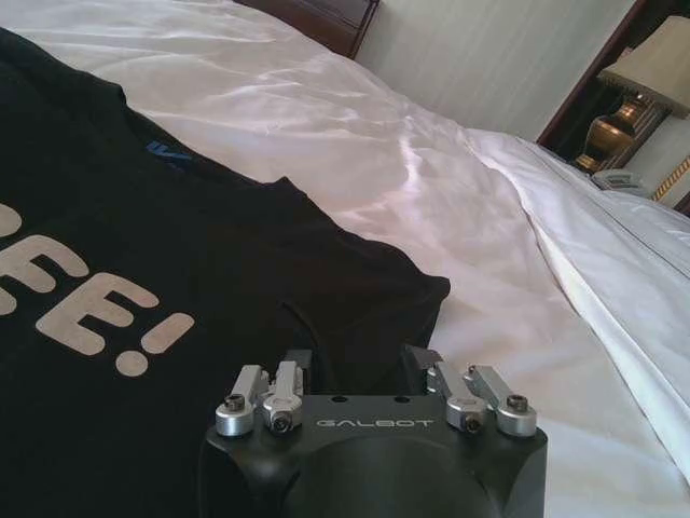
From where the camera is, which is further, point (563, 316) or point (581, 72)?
point (581, 72)

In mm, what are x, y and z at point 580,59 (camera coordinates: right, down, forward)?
(1715, -1444, 2987)

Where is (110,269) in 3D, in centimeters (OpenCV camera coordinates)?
(-12.4, 0.4, 22.7)

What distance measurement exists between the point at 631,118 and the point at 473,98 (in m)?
1.375

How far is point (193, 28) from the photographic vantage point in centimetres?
71.6

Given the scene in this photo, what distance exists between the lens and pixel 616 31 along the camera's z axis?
9.297 feet

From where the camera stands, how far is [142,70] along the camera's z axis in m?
0.467

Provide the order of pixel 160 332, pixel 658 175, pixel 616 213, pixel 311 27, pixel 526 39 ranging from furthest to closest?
pixel 526 39 > pixel 311 27 > pixel 658 175 > pixel 616 213 > pixel 160 332

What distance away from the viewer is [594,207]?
0.772 metres

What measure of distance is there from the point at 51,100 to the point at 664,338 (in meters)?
0.593

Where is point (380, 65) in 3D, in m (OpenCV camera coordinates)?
(0.298, -1.474, 3.148)

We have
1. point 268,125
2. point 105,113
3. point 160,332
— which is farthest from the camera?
point 268,125

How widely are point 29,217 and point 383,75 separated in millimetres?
3277

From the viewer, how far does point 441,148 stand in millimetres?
934

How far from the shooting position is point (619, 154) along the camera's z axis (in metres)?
2.067

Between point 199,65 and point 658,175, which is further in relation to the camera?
point 658,175

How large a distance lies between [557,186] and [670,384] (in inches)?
20.29

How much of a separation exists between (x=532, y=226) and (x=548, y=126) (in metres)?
2.944

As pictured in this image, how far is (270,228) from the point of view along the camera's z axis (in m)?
0.338

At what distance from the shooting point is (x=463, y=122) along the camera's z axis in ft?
10.632

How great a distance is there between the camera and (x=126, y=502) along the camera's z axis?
0.500 ft

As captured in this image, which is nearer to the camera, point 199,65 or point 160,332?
point 160,332

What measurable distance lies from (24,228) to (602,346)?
48.8cm
